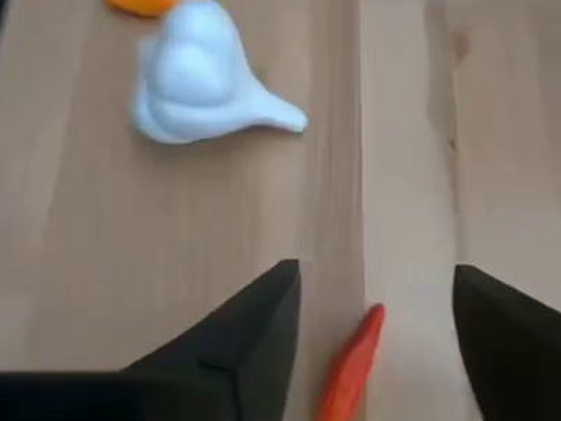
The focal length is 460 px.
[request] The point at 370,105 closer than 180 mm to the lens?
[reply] No
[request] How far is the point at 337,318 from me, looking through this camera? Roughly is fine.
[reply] 196 mm
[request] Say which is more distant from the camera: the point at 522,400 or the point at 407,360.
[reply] The point at 407,360
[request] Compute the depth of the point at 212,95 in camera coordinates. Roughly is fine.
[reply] 184 mm
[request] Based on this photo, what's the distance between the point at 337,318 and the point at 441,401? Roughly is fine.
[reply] 54 mm
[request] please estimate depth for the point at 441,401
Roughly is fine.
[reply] 183 mm
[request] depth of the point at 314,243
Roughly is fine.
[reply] 206 mm
